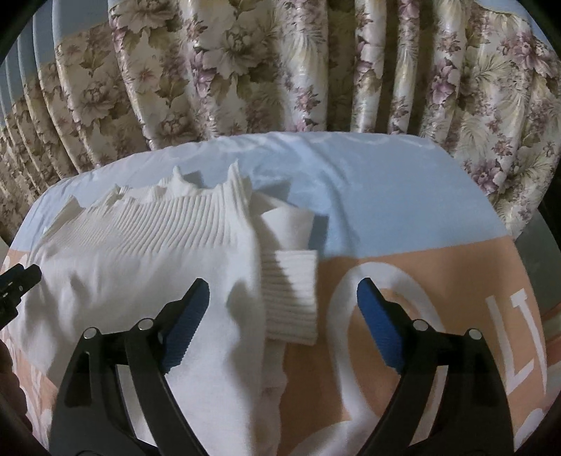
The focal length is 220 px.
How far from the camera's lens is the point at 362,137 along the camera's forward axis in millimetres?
307

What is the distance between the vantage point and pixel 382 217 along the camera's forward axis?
19.9 cm

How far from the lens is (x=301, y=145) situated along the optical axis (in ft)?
0.947

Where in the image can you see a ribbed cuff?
[291, 297]

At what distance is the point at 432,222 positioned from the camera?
0.622 ft

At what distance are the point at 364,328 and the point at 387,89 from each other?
48.2 cm

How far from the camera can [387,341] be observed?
0.231 ft

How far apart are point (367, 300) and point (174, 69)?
0.635 meters

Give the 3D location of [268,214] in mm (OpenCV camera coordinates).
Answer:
(-10, -7, 175)

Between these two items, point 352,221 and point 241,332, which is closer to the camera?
point 241,332

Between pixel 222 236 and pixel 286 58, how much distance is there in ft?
1.325

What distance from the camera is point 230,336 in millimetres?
114

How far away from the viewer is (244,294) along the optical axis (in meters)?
0.128

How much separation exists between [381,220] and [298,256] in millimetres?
105

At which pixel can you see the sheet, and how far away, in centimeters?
(420, 228), 18.6 centimeters

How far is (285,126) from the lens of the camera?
511 millimetres

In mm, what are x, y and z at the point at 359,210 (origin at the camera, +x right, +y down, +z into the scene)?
(78, -13, 206)

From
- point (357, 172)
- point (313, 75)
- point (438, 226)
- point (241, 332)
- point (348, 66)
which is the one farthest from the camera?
point (348, 66)

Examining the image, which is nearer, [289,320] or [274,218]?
[289,320]
